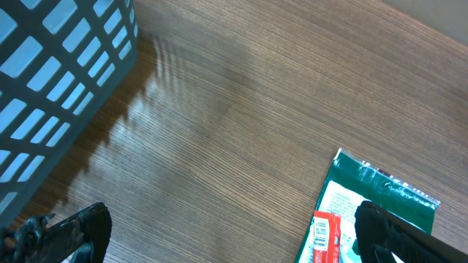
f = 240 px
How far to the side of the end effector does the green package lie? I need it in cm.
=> right by 15.4 centimetres
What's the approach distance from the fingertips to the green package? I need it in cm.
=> 16.5 centimetres
